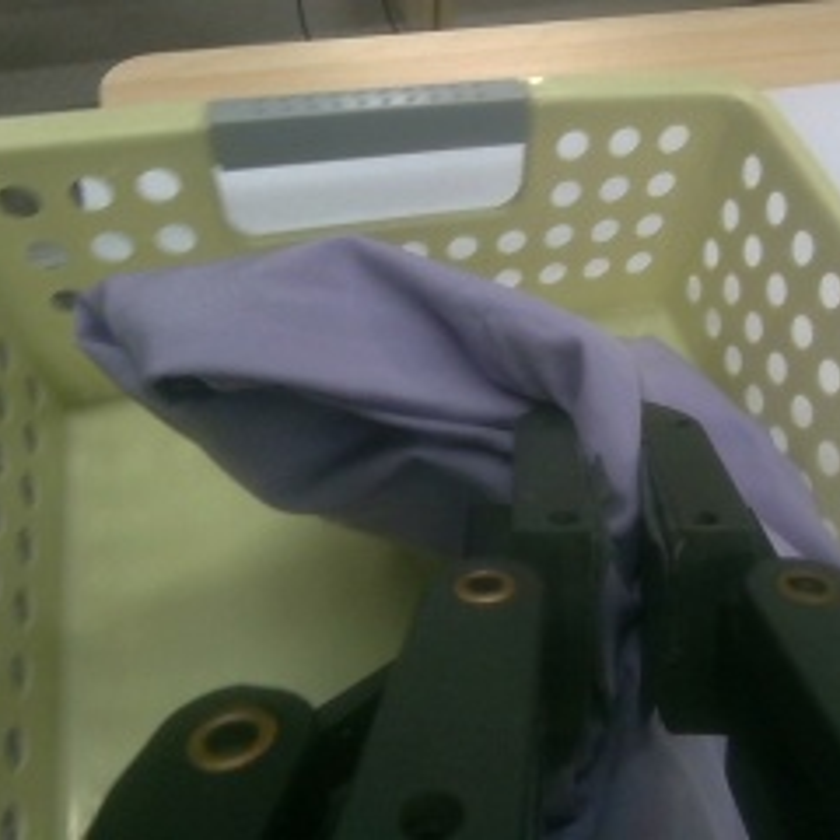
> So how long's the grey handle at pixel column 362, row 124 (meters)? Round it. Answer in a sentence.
The longest measurement of the grey handle at pixel column 362, row 124 is around 0.08 m.
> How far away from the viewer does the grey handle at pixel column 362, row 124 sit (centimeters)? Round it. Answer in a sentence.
The camera is separated from the grey handle at pixel column 362, row 124 by 18 cm.
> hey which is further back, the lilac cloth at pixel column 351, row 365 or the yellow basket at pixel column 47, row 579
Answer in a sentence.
Of the lilac cloth at pixel column 351, row 365 and the yellow basket at pixel column 47, row 579, the one farther from the camera is the yellow basket.
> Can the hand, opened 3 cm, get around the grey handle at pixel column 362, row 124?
yes
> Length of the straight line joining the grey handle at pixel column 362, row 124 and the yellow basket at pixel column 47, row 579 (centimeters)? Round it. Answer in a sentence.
The grey handle at pixel column 362, row 124 and the yellow basket at pixel column 47, row 579 are 13 cm apart.
